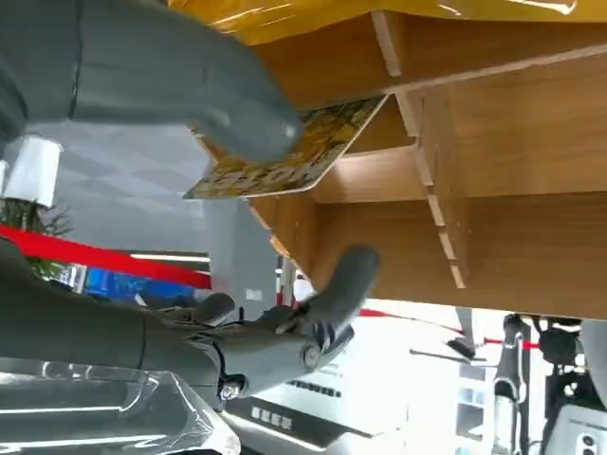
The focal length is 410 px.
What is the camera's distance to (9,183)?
2415 mm

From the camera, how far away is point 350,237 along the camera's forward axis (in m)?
0.274

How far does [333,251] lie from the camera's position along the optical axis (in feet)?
0.909

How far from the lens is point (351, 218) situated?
0.279m

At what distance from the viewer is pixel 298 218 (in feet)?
0.892

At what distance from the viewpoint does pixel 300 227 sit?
0.272m

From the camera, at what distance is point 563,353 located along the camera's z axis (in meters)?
1.580

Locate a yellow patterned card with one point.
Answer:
(295, 153)
